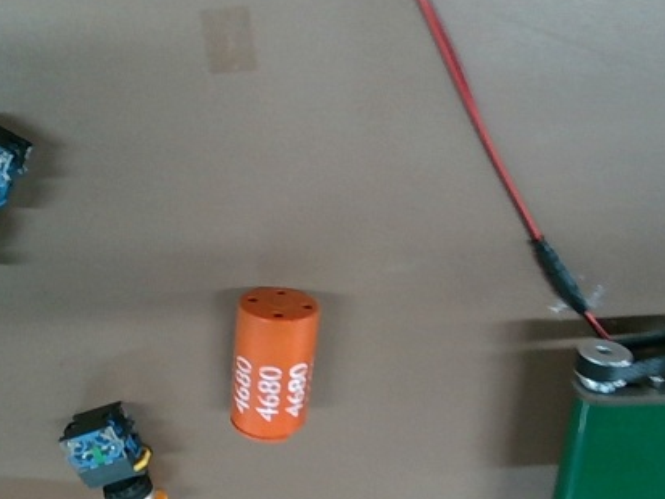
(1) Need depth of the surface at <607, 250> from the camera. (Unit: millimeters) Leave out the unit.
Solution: 376
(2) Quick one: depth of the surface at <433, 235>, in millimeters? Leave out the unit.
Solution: 365
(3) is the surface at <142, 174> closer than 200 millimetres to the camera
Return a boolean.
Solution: false
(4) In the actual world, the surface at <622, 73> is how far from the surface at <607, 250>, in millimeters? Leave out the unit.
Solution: 102
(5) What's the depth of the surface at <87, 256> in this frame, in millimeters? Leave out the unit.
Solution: 353
